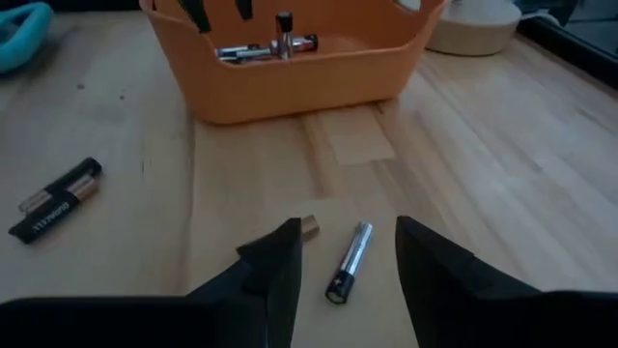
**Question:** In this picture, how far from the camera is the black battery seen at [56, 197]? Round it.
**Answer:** Approximately 7 inches.

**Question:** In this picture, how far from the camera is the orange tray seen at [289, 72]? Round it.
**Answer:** Approximately 8 inches.

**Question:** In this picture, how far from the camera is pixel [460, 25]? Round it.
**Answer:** Approximately 12 inches.

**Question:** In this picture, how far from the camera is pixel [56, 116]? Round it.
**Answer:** Approximately 9 inches.

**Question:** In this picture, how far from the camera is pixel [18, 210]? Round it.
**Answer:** Approximately 7 inches.

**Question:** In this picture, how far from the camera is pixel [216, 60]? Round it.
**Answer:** Approximately 7 inches.

